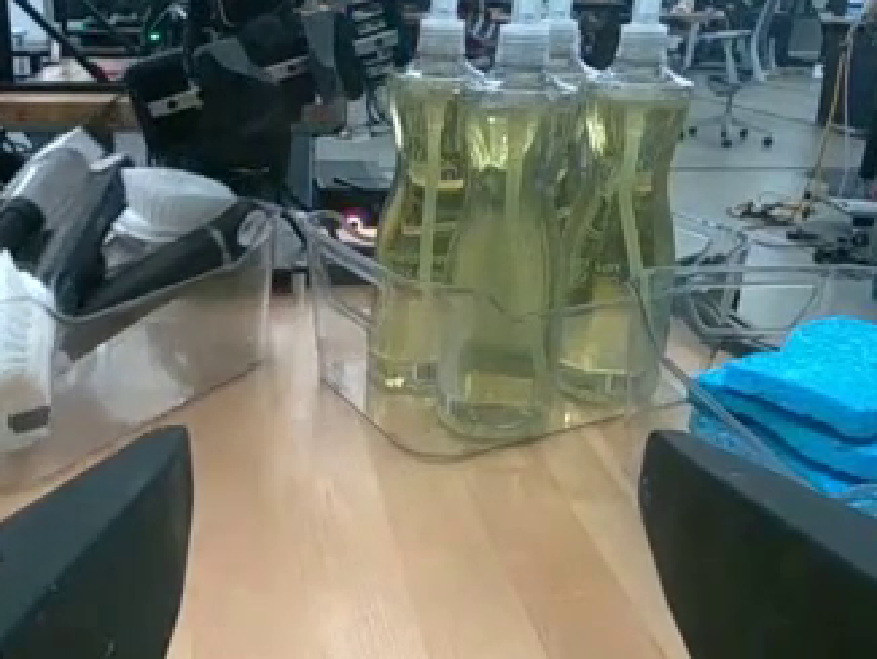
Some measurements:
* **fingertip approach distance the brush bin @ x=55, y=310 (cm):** 35
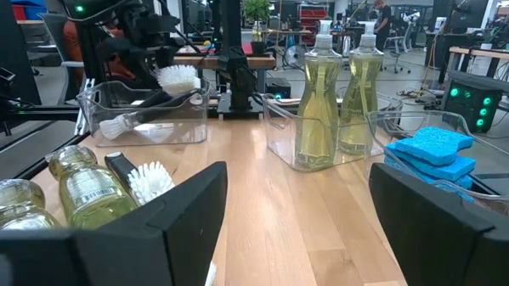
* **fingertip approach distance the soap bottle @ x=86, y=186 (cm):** 18
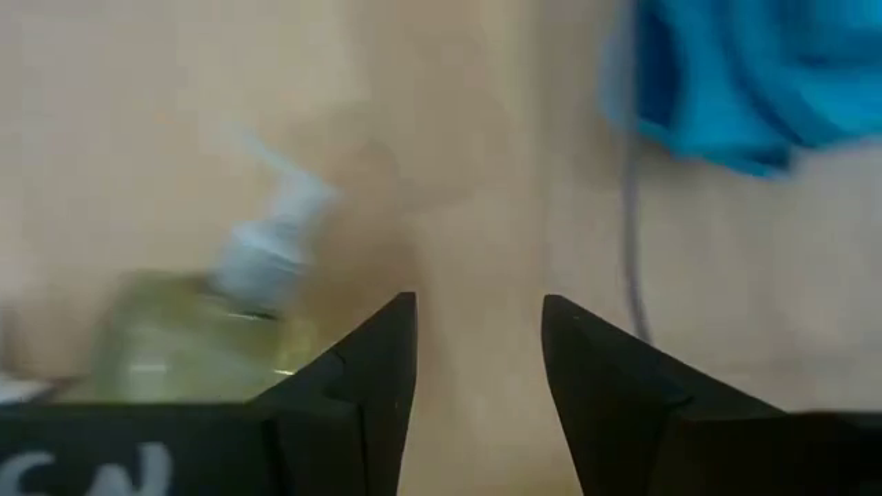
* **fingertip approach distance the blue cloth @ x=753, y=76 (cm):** 5
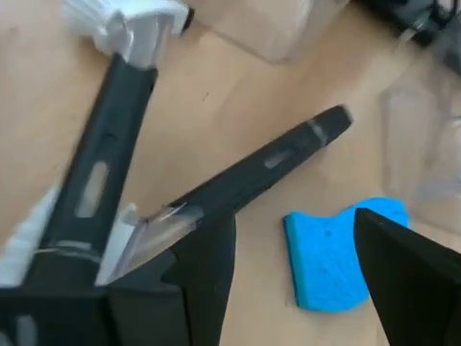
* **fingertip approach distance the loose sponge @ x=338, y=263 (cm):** 9
